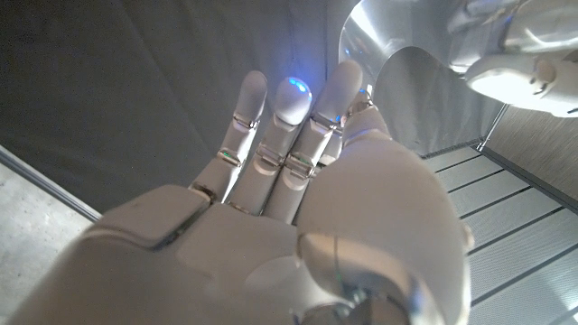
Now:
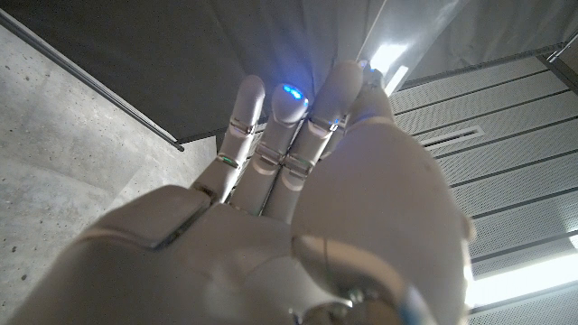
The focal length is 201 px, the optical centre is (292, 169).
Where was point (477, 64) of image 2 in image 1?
[426, 154]
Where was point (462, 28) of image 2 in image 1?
[405, 129]
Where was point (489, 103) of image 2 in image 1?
[447, 183]
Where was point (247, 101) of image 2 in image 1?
moved
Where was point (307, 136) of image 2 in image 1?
moved
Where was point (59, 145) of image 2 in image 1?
out of view
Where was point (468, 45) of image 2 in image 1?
[414, 141]
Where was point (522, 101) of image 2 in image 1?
[472, 180]
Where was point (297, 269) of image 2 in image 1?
moved
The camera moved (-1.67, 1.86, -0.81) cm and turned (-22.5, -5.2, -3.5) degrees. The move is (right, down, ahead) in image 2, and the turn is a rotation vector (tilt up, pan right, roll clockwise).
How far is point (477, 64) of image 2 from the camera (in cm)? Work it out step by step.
Same point in image 1: (426, 154)
Lens distortion: small, but non-square pixels can throw off triangulation
Estimated depth ≈ 75.3 cm
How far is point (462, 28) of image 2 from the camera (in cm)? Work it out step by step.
Same point in image 1: (405, 129)
Lens distortion: small, but non-square pixels can throw off triangulation
Estimated depth ≈ 61.1 cm
